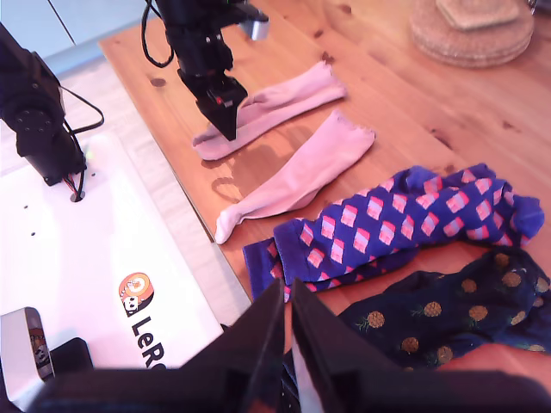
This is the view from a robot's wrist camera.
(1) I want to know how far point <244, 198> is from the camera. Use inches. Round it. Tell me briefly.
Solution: Point <244, 198> sits 20 in from the camera.
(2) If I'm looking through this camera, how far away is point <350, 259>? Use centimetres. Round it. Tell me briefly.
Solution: The range from the camera to point <350, 259> is 39 cm.
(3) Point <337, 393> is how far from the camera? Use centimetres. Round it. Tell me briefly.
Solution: The camera sees point <337, 393> at a depth of 7 cm.
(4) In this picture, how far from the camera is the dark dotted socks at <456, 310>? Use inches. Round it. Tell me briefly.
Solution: The dark dotted socks at <456, 310> has a depth from the camera of 14 in.
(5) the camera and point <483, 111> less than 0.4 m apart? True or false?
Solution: false
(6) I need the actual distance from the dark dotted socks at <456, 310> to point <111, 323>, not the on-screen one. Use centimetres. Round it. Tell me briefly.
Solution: The distance of the dark dotted socks at <456, 310> from point <111, 323> is about 34 cm.
